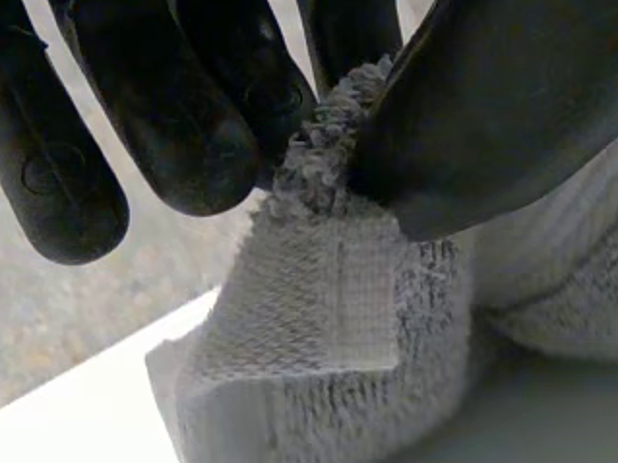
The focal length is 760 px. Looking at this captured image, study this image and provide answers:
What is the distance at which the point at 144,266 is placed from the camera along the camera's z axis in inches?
21.45

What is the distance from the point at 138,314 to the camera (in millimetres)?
546

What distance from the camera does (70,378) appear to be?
19.91 inches

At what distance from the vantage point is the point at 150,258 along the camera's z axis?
54.5 cm

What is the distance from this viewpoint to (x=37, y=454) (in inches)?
15.70

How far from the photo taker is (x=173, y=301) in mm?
553

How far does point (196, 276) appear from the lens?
0.557 metres
